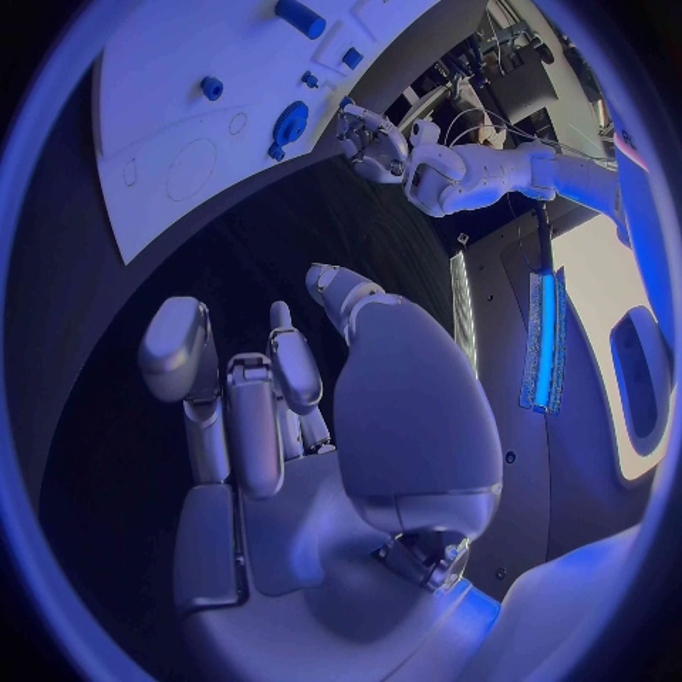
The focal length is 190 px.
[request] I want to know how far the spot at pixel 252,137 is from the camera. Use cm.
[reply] Close to 17.4cm.
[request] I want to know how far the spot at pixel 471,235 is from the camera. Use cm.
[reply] Close to 253.5cm.
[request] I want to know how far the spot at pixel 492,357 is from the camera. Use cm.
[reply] Close to 154.3cm.
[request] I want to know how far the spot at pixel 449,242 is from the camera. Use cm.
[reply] Close to 269.9cm.
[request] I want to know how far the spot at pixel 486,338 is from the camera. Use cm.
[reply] Close to 169.5cm.
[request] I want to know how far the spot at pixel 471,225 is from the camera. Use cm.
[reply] Close to 246.4cm.
